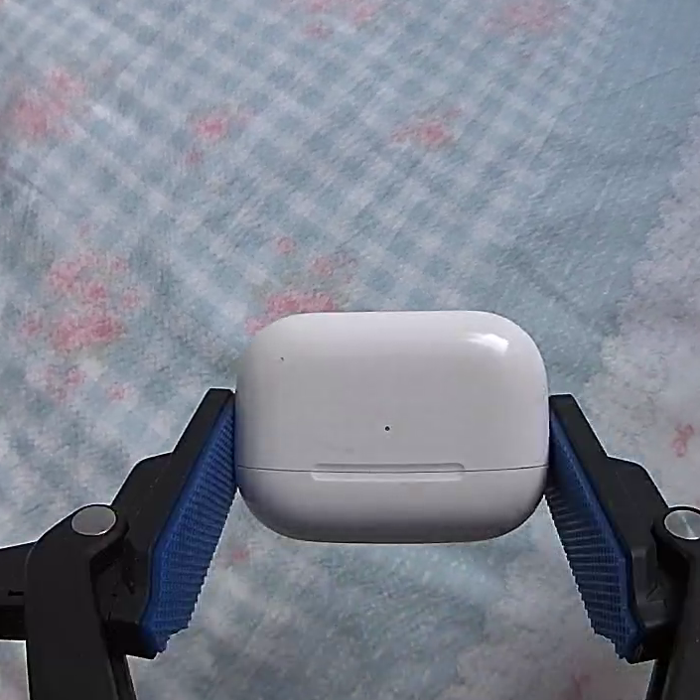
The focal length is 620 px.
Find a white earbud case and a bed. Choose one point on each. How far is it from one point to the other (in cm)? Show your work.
White earbud case: at (389, 426), depth: about 10.4 cm
Bed: at (194, 59), depth: about 28.6 cm
Offset in the image plane: about 17.0 cm
Depth offset = 28.6 - 10.4 = 18.2 cm
Distance = sqrt(offset in the image plane^2 + depth offset^2) = sqrt(17.0^2 + 18.2^2) = 24.9 cm
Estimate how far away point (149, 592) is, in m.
0.07
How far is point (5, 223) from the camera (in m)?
0.24
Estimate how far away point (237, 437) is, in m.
0.11
